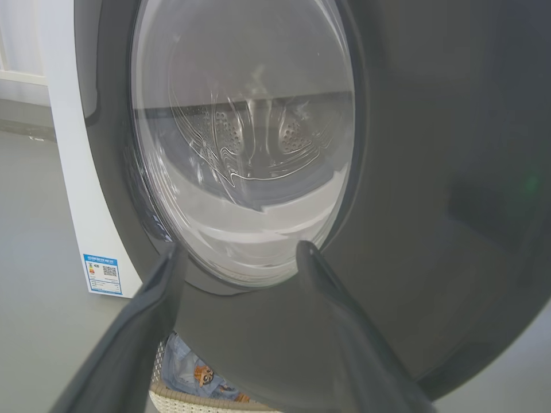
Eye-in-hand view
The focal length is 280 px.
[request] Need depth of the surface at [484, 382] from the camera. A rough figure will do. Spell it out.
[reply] Six hundred seventy-three millimetres
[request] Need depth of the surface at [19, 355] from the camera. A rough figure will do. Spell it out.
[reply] Four hundred fifty-six millimetres
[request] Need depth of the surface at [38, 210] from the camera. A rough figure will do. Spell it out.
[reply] Seven hundred sixty-one millimetres
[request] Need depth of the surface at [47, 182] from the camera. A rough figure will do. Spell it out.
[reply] Eight hundred seventy-eight millimetres
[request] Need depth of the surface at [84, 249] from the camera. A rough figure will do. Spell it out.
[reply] Five hundred six millimetres
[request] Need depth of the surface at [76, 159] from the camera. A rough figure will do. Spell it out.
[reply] Four hundred fourteen millimetres
